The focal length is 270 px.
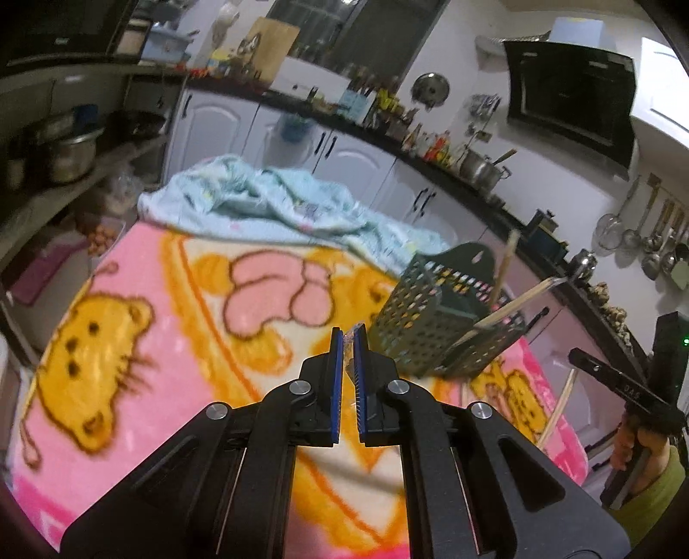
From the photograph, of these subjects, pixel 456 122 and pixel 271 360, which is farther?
pixel 456 122

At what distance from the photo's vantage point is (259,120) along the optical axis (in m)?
1.121

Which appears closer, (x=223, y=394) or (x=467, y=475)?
(x=467, y=475)

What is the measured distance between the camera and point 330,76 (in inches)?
57.73

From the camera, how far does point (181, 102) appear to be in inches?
36.57

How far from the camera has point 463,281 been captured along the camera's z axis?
1.009 feet

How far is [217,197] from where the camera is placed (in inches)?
14.45

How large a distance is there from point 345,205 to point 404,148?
1.524 metres

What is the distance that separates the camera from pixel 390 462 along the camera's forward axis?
0.627ft

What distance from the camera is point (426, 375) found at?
11.84 inches

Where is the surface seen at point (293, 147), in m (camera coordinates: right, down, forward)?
(-0.266, -0.657, 1.255)

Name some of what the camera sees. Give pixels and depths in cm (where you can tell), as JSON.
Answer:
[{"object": "pink bear blanket", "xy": [172, 344], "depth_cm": 19.3}, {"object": "crumpled light blue cloth", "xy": [275, 202], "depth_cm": 42.1}, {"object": "thin clear plastic wrapper", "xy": [351, 350]}, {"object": "dark green perforated utensil holder", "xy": [424, 318], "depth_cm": 23.0}]

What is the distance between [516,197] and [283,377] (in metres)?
1.525

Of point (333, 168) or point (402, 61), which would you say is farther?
point (402, 61)

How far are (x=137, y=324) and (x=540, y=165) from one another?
5.533 feet

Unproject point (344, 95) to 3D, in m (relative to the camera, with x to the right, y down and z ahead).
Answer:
(0.001, -1.250, 1.555)

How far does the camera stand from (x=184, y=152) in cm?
110.3

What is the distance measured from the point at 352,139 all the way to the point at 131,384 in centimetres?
141.9
